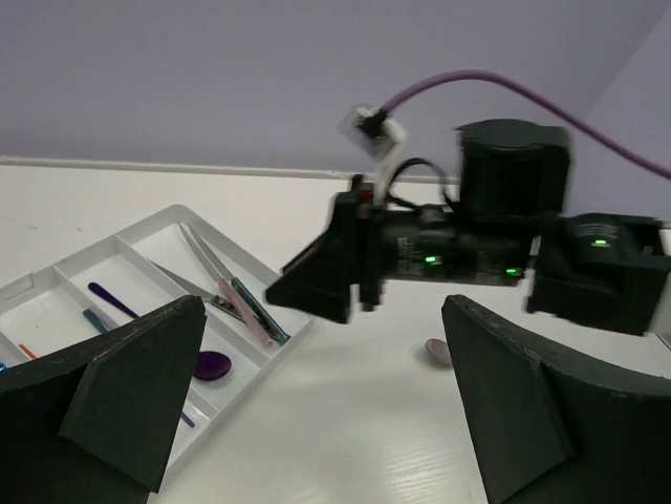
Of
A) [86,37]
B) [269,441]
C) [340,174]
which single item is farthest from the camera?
[340,174]

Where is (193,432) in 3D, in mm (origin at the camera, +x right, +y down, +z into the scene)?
(-146, 175, 410)

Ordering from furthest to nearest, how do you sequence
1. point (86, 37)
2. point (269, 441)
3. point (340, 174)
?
point (340, 174), point (86, 37), point (269, 441)

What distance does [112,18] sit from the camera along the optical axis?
20.85 inches

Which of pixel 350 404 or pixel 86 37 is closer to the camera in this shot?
pixel 350 404

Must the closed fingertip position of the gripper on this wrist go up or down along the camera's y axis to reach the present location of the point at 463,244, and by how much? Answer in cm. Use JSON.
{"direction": "up", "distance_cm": 2.6}

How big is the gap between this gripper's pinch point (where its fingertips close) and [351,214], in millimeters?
152

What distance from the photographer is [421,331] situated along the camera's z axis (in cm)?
59.0

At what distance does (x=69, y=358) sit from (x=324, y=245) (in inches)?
8.94

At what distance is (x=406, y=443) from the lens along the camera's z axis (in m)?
0.469

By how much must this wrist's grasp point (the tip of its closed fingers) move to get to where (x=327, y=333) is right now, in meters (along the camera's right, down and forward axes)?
(-0.009, 0.083, 0.394)

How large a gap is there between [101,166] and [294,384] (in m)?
0.479

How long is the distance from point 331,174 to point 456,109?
0.276 meters

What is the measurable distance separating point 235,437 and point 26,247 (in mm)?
358

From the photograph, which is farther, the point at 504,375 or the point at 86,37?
the point at 86,37

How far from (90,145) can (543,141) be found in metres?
0.670

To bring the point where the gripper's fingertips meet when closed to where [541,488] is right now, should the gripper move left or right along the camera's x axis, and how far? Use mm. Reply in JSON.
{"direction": "right", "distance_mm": 47}

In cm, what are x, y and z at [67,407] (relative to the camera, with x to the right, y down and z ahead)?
(-5.1, 2.8, 7.7)

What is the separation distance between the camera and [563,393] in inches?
2.85

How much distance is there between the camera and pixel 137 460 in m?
0.102

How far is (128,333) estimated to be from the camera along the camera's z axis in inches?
4.08

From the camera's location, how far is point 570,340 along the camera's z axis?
0.658 meters

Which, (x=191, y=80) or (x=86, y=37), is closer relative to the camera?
(x=86, y=37)

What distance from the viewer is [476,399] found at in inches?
4.68

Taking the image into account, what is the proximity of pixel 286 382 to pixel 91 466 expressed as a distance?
0.410m

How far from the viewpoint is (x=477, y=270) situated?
0.954 feet

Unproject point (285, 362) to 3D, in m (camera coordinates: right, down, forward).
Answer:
(-0.064, 0.127, 0.498)
